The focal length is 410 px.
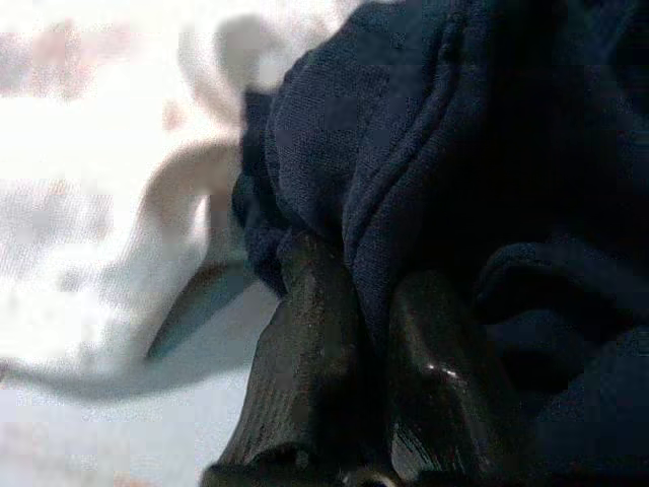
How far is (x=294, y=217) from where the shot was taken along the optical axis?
83 millimetres

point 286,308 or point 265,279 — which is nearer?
point 286,308

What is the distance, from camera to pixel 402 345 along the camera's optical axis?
0.212 ft

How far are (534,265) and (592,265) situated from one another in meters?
0.01

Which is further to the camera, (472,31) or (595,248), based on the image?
(595,248)

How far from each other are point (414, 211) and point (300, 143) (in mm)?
26

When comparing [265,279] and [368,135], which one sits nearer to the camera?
[368,135]

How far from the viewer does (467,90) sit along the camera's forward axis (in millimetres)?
70

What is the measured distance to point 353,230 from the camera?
0.233 feet

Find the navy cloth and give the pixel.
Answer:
[487, 152]

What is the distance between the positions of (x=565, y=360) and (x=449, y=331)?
38 mm

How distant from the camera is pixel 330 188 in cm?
7.6

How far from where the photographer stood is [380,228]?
7.1 cm

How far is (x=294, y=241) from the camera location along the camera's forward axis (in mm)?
84

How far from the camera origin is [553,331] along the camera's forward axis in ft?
0.27

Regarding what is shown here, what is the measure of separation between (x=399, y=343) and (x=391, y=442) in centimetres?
1.7

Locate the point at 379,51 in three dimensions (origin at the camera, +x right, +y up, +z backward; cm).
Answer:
(1.0, 3.5, -7.5)

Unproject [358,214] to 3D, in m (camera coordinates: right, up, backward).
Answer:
(0.006, 0.004, -0.069)
